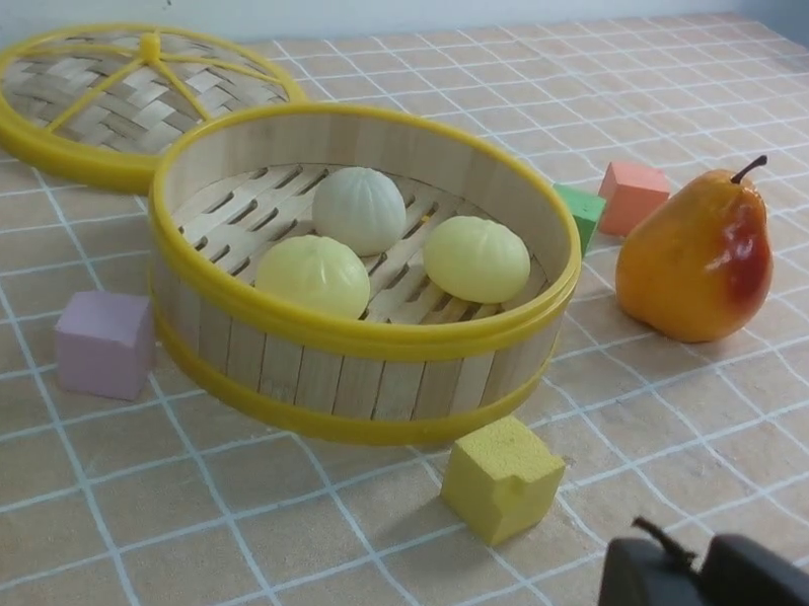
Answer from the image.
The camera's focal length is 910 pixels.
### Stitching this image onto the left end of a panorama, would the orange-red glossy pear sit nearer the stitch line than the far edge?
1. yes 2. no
1.

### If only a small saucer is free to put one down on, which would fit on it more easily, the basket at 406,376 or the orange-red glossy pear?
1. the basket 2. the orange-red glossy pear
2.

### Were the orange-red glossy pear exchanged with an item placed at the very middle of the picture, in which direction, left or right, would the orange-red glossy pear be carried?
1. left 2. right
1.

